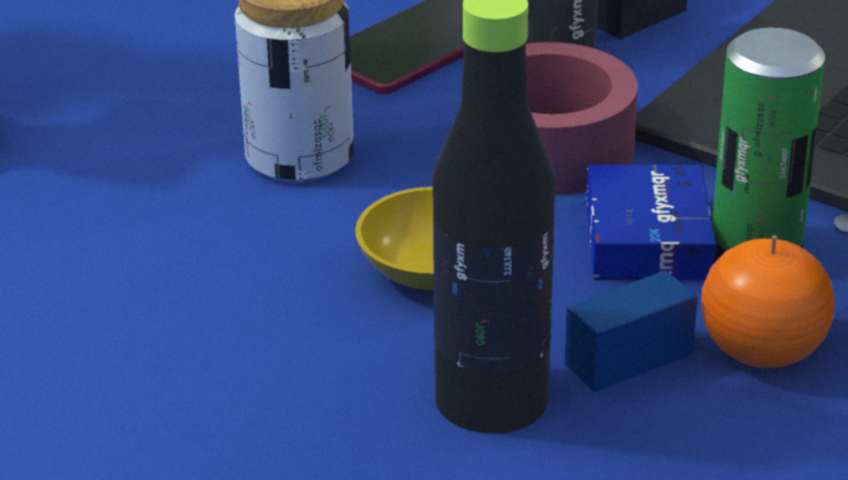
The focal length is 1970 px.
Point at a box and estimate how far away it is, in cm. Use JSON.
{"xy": [649, 222], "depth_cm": 112.6}
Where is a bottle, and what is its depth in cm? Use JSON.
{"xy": [493, 235], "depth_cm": 94.4}
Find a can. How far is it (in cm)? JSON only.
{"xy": [767, 137], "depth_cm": 107.5}
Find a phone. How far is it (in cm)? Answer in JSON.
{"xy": [407, 46], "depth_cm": 134.3}
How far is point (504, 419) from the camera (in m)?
1.008
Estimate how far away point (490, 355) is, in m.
0.984
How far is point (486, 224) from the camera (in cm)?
94.1
